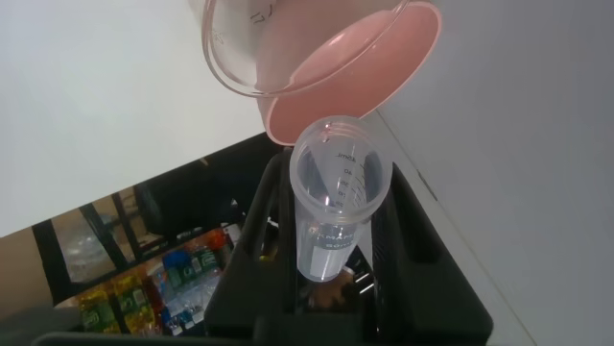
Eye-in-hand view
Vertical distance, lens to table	16.8 cm
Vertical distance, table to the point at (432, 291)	18.8 cm
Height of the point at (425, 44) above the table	6.8 cm
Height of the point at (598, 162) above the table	21.3 cm
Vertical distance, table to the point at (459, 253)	26.4 cm
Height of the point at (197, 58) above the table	0.0 cm
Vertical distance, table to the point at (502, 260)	28.2 cm
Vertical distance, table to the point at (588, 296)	32.4 cm
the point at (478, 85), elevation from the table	10.6 cm
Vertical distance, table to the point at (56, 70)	0.0 cm
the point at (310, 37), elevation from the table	6.1 cm
